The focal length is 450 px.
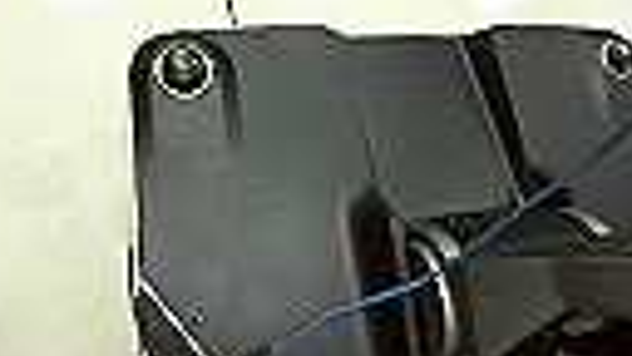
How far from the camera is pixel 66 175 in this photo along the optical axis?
0.692 meters

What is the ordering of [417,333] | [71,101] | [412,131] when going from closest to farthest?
[417,333] → [412,131] → [71,101]

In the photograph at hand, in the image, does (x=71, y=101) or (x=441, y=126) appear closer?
(x=441, y=126)

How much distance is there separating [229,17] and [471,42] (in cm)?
42.7

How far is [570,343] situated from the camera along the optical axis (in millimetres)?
322

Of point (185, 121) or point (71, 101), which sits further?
point (71, 101)

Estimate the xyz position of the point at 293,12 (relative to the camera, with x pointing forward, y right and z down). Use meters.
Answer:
(0.815, -0.039, -0.301)

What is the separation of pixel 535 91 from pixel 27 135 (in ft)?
2.348

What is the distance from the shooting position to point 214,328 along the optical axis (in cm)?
39.2

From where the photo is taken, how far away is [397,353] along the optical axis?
384mm

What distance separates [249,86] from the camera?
1.482ft

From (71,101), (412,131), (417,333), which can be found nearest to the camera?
(417,333)

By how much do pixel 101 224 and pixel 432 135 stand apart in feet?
1.649

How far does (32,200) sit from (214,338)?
448 mm

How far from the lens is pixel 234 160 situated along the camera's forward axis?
431 millimetres

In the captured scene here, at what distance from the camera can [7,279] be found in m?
0.664

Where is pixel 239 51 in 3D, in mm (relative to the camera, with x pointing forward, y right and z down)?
(458, -77, -128)

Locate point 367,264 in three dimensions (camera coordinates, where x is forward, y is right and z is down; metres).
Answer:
(0.407, 0.048, 0.079)

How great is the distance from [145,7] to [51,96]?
204 millimetres

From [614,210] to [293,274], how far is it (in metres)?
0.394

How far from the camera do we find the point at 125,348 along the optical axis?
680 mm

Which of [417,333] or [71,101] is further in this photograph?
[71,101]

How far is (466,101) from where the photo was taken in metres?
0.550
